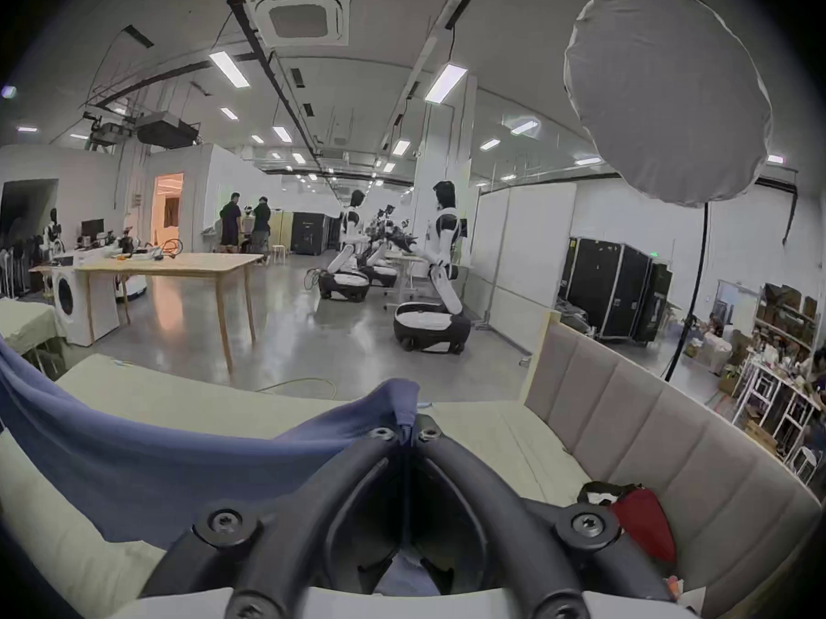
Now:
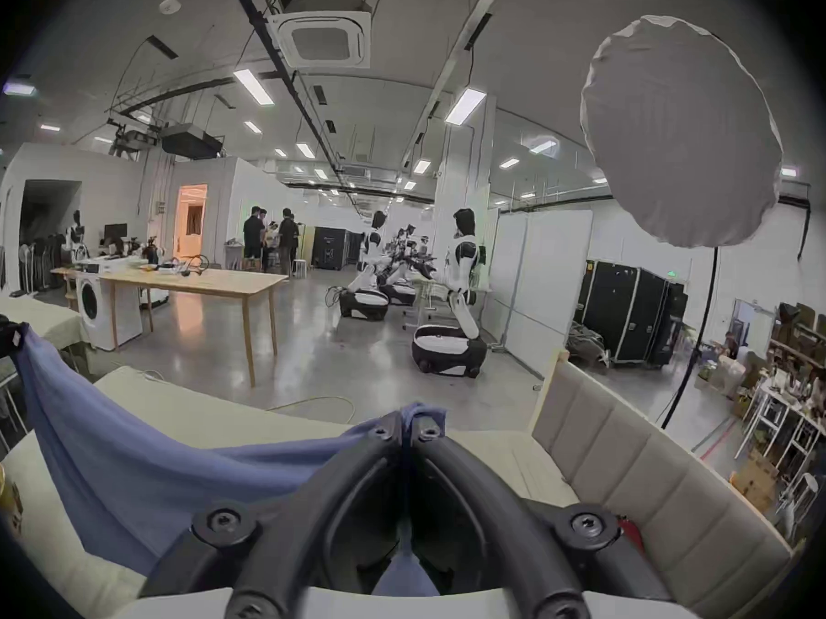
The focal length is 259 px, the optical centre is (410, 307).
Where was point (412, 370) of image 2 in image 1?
[395, 348]
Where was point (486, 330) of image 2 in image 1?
[469, 307]
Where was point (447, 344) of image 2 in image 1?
[430, 320]
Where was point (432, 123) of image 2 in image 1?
[411, 103]
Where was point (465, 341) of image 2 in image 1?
[448, 316]
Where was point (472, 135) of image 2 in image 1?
[452, 115]
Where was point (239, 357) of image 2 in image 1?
[217, 344]
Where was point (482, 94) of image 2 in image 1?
[462, 70]
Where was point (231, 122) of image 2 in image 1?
[207, 109]
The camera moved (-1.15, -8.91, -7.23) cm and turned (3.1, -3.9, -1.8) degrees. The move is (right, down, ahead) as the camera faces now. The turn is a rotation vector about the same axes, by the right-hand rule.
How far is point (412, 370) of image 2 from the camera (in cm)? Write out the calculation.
Match in image 1: (395, 348)
Lens distortion: small
Corrected for the turn = (395, 348) rotated by (-3.1, 3.9, 1.8) degrees = (411, 362)
Parallax in y = 362 - 370 = -8 px, too small to triangulate
Estimated depth: about 240.4 cm
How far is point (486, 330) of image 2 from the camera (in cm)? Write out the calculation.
Match in image 1: (469, 307)
Lens distortion: small
Corrected for the turn = (469, 307) rotated by (-3.1, 3.9, 1.8) degrees = (488, 323)
Parallax in y = 323 - 330 = -7 px, too small to triangulate
Estimated depth: about 364.2 cm
